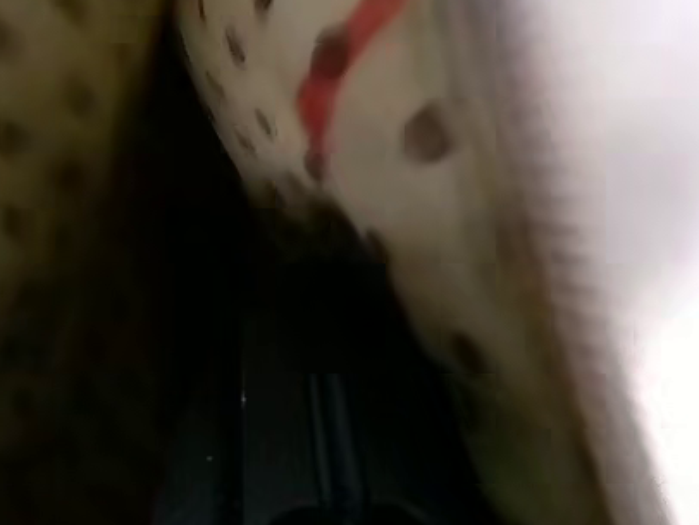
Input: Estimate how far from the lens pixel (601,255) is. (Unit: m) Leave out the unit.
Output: 0.069
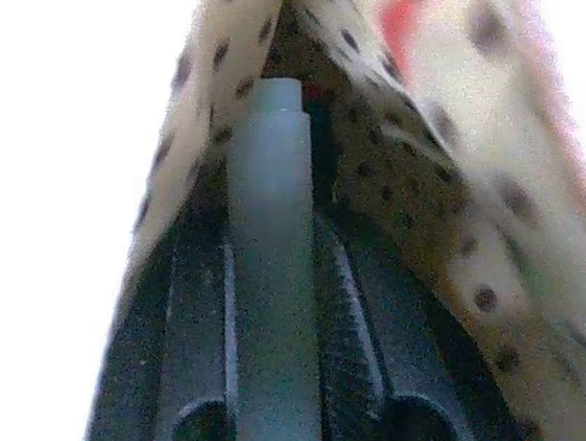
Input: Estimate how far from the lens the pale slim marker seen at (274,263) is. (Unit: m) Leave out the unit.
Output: 0.084
